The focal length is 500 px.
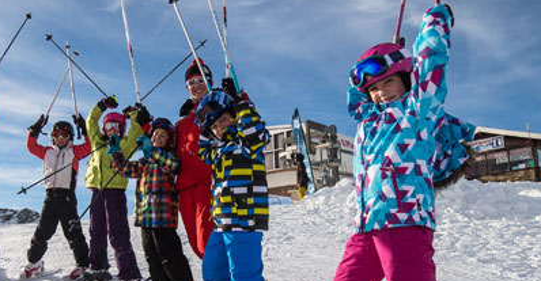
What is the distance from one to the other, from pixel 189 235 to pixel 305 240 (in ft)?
16.0

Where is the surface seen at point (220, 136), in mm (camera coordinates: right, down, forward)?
(-384, -21, 3666)

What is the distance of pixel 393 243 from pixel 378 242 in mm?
78

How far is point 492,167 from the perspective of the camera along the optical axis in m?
25.6

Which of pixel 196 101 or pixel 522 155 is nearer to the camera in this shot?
pixel 196 101

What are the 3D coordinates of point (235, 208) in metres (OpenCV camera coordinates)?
(-0.25, 0.46, 3.35)

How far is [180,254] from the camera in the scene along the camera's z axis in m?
4.99

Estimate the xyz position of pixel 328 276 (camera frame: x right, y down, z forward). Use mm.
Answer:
(688, 1746, 6481)

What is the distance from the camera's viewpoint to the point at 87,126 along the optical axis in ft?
19.7

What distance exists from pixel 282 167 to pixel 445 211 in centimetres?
1407

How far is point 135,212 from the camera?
5.12 m

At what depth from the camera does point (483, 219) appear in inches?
386

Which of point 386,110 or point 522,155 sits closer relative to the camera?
point 386,110

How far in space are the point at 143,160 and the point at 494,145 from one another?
931 inches

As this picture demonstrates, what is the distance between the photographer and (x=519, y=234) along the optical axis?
8.62m

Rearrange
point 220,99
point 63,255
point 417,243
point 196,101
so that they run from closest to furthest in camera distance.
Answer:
point 417,243, point 220,99, point 196,101, point 63,255

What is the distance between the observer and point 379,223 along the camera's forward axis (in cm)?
248

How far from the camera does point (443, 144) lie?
2745 millimetres

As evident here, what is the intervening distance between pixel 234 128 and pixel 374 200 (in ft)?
4.52

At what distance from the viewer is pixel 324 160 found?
79.0ft

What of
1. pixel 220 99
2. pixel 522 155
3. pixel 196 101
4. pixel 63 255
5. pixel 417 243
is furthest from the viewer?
pixel 522 155

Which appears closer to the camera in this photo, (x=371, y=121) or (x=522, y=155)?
(x=371, y=121)

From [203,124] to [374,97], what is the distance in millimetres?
1392
